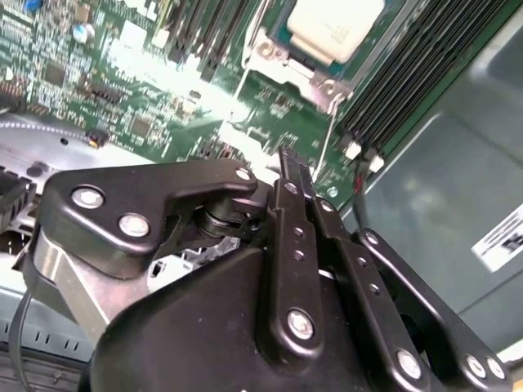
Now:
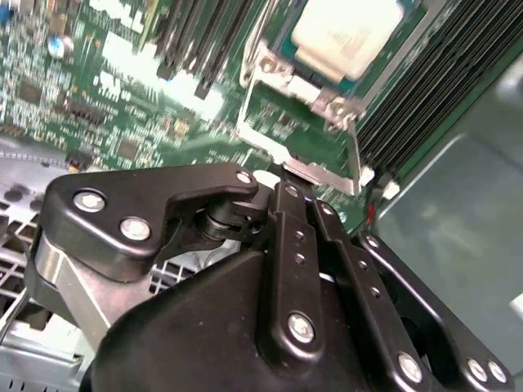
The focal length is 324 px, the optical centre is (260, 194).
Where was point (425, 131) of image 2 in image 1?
[407, 111]
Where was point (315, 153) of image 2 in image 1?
[308, 131]
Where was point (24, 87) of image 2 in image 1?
[49, 70]
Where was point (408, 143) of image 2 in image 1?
[392, 121]
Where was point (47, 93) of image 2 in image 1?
[70, 75]
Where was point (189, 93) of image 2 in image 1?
[197, 75]
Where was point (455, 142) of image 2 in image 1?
[434, 120]
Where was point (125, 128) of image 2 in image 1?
[138, 107]
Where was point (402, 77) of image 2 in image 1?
[385, 61]
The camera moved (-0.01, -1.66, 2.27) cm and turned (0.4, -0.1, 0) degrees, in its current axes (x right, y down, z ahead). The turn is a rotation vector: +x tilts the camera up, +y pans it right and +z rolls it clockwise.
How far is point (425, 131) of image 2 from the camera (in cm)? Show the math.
Match in image 1: (407, 111)
Lens distortion: small
Corrected for the turn = (407, 111) rotated by (-0.4, 0.1, 0) degrees = (407, 113)
Parallax in x = 407 - 425 = -18 px
Pixels from centre = 407 - 260 = 147 px
Depth = (focal length * move right - pixels from centre * move ahead) / parallax = (324 * (-0.01) - 147 * 2.27) / (-18) = (-3.24 - 333.69) / (-18) = -336.93 / (-18) = 18.7 cm
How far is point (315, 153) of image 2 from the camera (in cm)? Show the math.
Match in image 1: (308, 131)
Lens distortion: small
Corrected for the turn = (308, 131) rotated by (-0.4, 0.1, 0) degrees = (309, 133)
Parallax in y = 133 - 153 = -20 px
Pixels from centre = 133 - 194 = -61 px
Depth = (focal length * move down - pixels from centre * move ahead) / parallax = (324 * (-1.66) - (-61) * 2.27) / (-20) = (-537.84 - (-138.47)) / (-20) = -399.37 / (-20) = 20.0 cm
